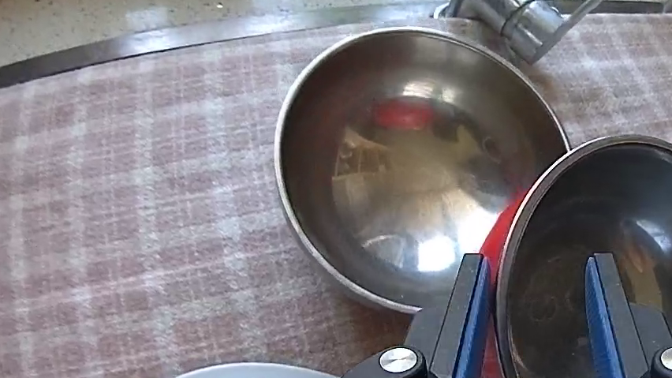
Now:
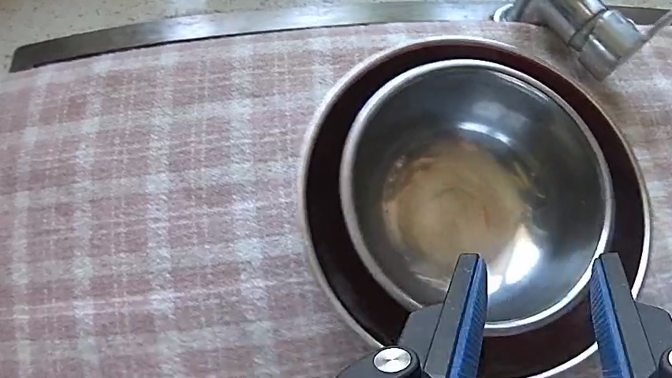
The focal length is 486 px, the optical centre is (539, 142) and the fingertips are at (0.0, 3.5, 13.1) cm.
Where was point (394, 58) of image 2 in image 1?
[347, 52]
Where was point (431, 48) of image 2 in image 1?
[378, 40]
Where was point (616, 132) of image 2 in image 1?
[548, 109]
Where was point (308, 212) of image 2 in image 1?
[286, 190]
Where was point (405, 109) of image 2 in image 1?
[359, 93]
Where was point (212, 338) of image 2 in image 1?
[201, 309]
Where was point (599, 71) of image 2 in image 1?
[529, 56]
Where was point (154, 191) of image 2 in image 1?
[141, 183]
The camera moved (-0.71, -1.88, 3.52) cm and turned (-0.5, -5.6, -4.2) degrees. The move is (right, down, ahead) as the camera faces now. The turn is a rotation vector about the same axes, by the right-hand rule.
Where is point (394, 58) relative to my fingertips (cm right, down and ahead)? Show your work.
Match in image 1: (347, 52)
Lens distortion: too large to triangulate
Depth by eye ≈ 19.3 cm
Right of the camera ≈ -6.0 cm
Down from the camera ≈ -3.5 cm
From the fingertips = (right, down, depth) − fingertips = (-6.0, -3.5, 19.3) − (0.0, 3.5, 13.1) = (-6.0, -7.0, 6.2) cm
Between the fingers? no
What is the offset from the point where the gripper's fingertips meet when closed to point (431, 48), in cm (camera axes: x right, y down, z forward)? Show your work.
Match in image 1: (378, 40)
Lens distortion: too large to triangulate
Depth by eye ≈ 20.2 cm
Right of the camera ≈ -4.7 cm
Down from the camera ≈ -4.0 cm
From the fingertips = (right, down, depth) − fingertips = (-4.7, -4.0, 20.2) − (0.0, 3.5, 13.1) = (-4.7, -7.5, 7.1) cm
Between the fingers? no
